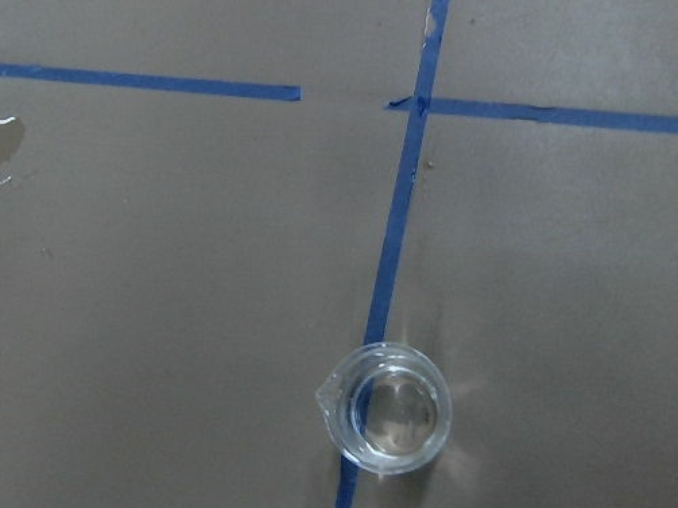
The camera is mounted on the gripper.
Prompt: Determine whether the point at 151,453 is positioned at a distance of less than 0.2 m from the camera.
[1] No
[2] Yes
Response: 1

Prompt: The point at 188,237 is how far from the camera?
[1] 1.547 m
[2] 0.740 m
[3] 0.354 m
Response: 3

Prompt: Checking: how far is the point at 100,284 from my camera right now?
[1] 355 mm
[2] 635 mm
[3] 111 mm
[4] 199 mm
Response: 1

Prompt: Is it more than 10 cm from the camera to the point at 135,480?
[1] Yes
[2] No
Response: 1

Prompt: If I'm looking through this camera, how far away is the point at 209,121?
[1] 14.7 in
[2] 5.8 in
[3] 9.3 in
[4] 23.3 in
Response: 1

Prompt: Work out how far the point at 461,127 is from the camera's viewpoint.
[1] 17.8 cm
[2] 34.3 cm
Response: 2

